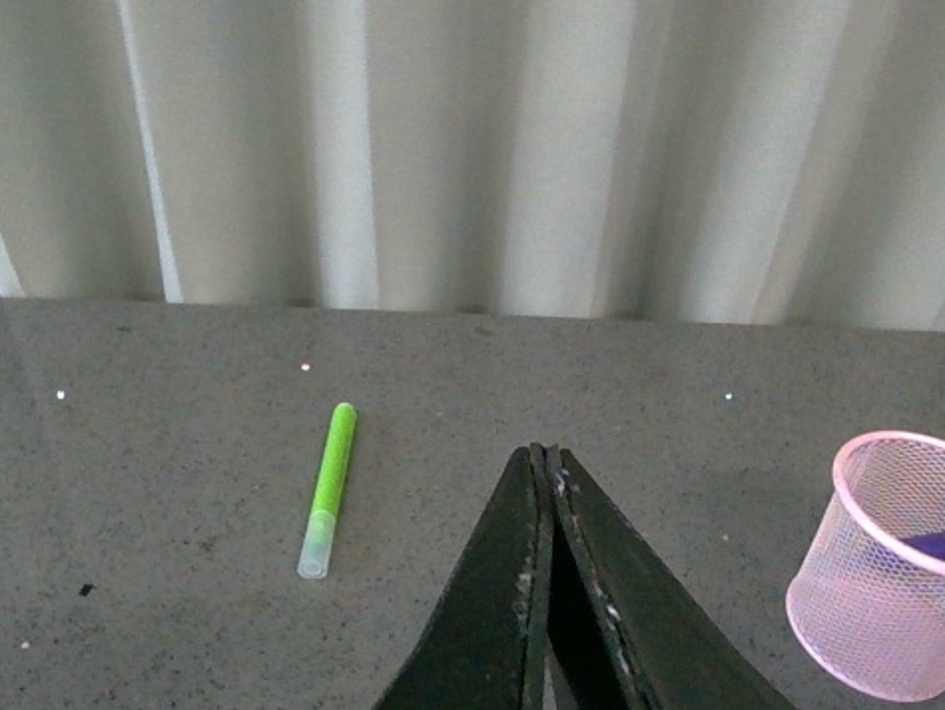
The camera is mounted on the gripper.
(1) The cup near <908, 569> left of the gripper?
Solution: no
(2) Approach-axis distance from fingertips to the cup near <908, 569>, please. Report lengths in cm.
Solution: About 15.2cm along the axis.
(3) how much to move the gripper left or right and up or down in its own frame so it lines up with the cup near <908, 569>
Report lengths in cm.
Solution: Shift 17.8cm right and 18.7cm down.
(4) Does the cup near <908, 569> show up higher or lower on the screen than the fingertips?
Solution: In the photo, the cup near <908, 569> appears lower than the fingertips.
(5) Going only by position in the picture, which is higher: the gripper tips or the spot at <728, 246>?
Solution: The spot at <728, 246> is higher in the picture.
